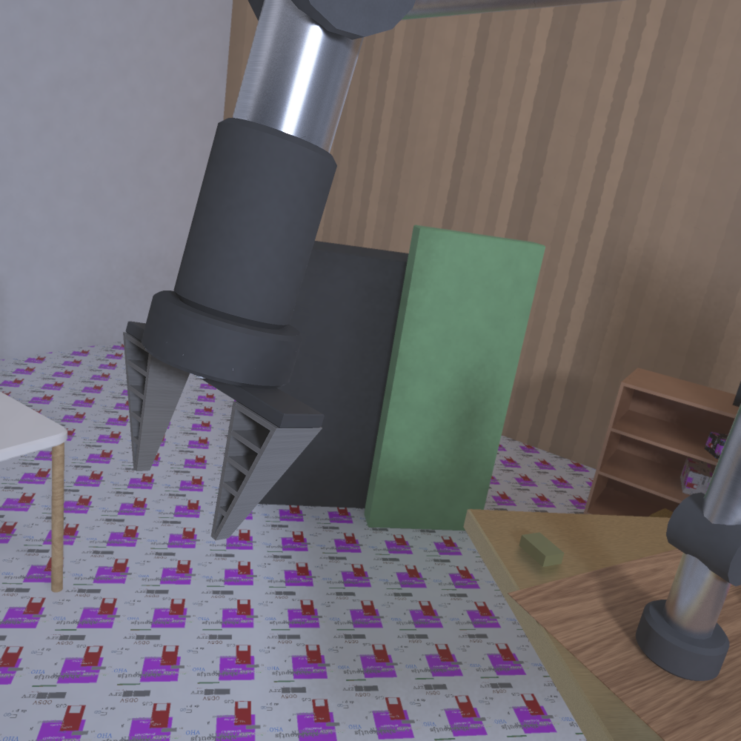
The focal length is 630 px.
Pixel (462, 320) has a depth from the camera of 203 cm.
Between pixel (48, 134) and pixel (703, 534), the nearer to the camera turns out to be pixel (703, 534).
Seen from the camera, of pixel (696, 503) and pixel (659, 349) the further one is pixel (659, 349).
The distance from the camera to pixel (80, 277) is 342 cm.
The estimated distance from pixel (462, 320) to pixel (696, 503) is 150 cm.
From the viewpoint of this photo, pixel (135, 560) is 185 cm away.
The straight-line distance between pixel (135, 560) and pixel (659, 349) is 227 cm.
